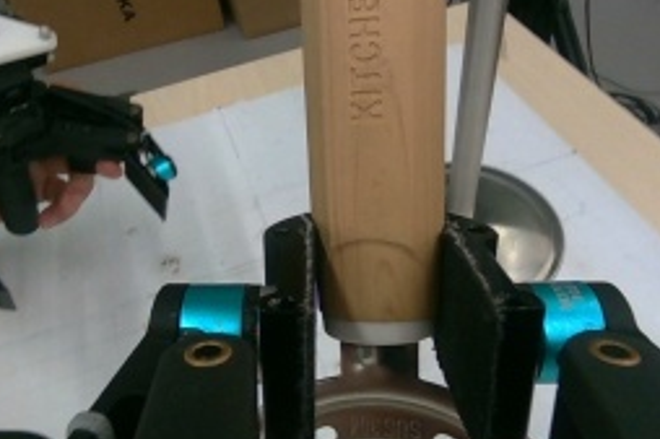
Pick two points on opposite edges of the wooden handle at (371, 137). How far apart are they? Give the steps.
Real size ≈ 2.2 cm
Endpoints: (310, 137), (443, 137)
Size in the image = 443 - 310 = 133 px
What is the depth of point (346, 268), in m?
0.097
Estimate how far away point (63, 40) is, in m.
1.796
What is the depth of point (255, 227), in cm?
44.3
